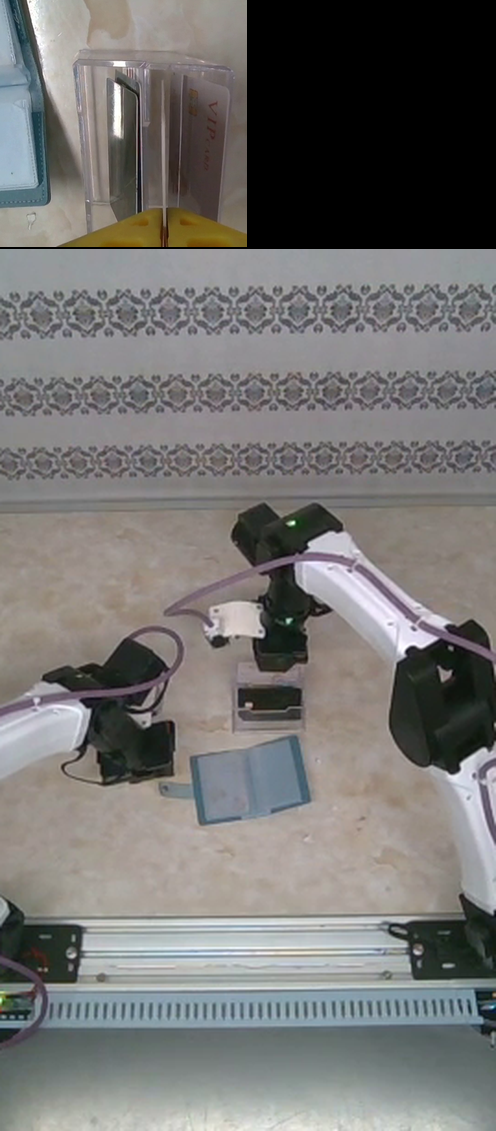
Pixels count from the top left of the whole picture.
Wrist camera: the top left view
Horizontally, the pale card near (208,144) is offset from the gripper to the right.
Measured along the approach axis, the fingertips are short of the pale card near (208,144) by 2.7 centimeters.
